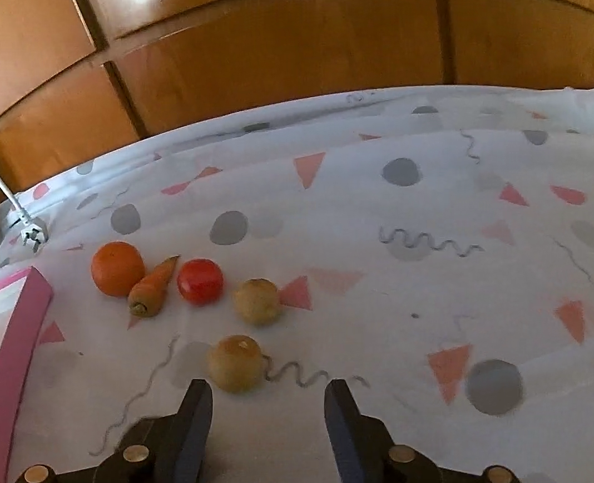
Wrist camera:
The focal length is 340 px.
<question>At what distance from the camera does the surface at <238, 473> appear in centimeters? Digits only.</question>
<answer>12.0</answer>
<question>From where this photo was taken, how far away is the surface at <375, 173> in centimeters? Digits only.</question>
<answer>25.8</answer>
<question>Distance from camera to the surface at <144, 261>: does it exceed 30 centimetres?</question>
<answer>No.</answer>
<question>Which is closer: the surface at <554, 264>, the surface at <112, 152>?</question>
<answer>surface at <554, 264></answer>
<question>Which is further off, the surface at <387, 98> or the surface at <122, 277>?</question>
<answer>surface at <387, 98></answer>
